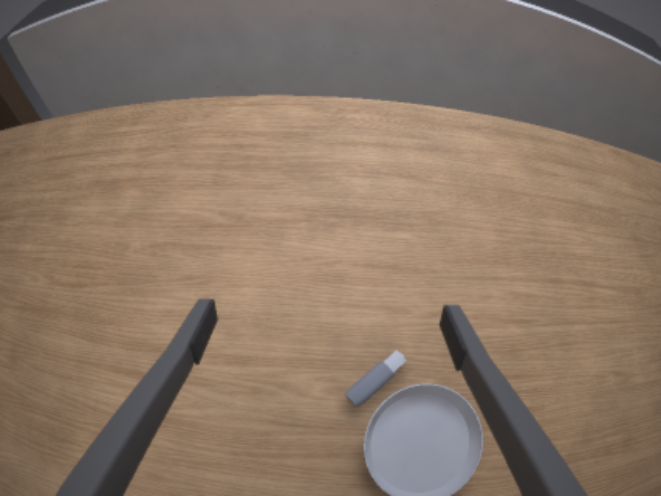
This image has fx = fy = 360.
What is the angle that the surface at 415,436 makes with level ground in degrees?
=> 0 deg.
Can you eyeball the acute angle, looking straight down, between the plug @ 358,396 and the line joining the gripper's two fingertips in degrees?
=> 42 deg.
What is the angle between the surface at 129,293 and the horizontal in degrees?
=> 0 deg.
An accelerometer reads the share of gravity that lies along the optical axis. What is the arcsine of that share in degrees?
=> 61 deg.
